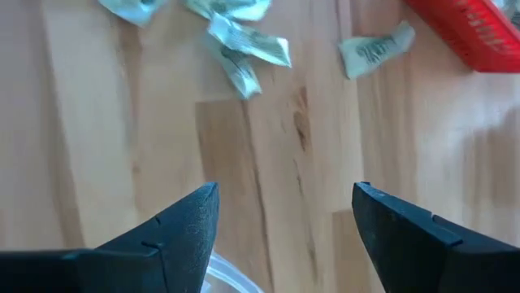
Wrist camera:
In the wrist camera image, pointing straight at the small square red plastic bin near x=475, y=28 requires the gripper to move up.
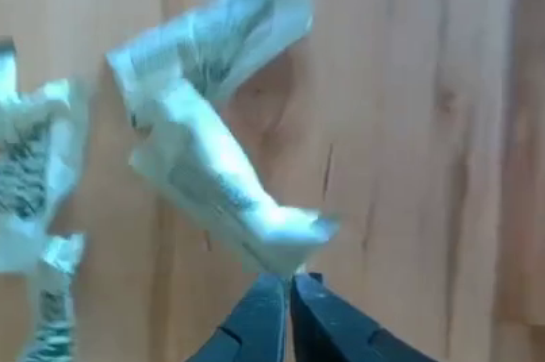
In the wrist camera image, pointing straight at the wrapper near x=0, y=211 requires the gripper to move up.
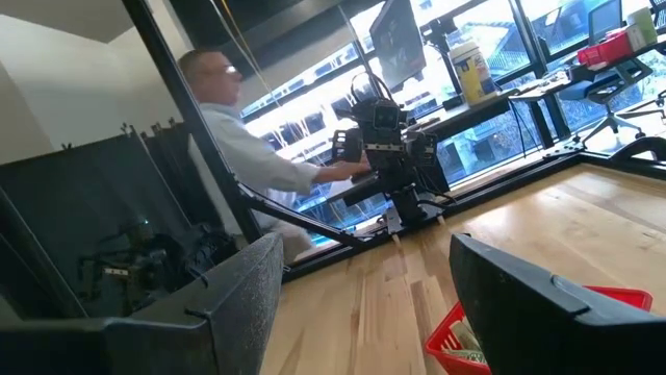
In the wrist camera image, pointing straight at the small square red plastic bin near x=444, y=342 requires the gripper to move down.
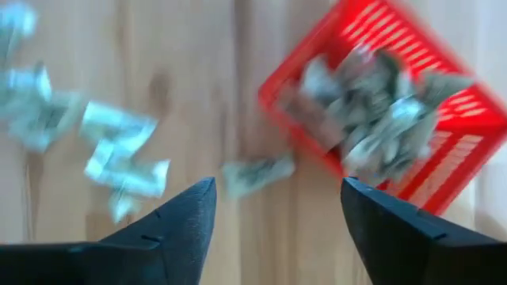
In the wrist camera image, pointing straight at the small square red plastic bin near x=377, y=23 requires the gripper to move up.
